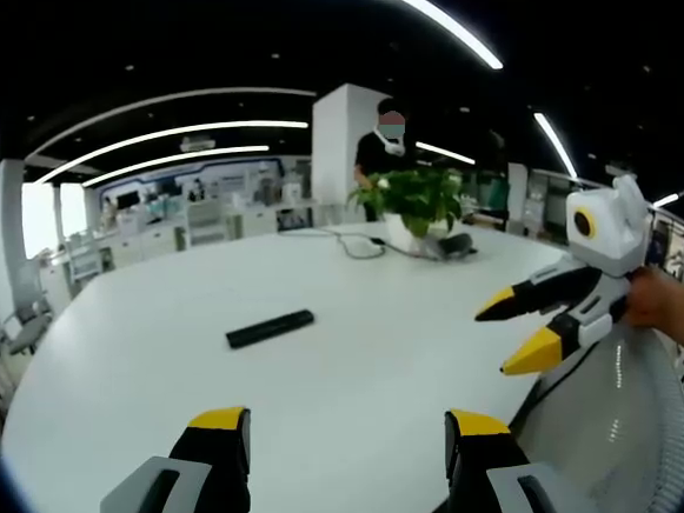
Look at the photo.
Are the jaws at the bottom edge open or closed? Open
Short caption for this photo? Robot grippers over a white table
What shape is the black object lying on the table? It is a long, thin bar.
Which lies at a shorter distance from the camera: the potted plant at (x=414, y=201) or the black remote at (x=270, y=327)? the black remote
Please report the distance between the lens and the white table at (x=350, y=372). 0.287 meters
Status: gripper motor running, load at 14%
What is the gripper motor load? 14%
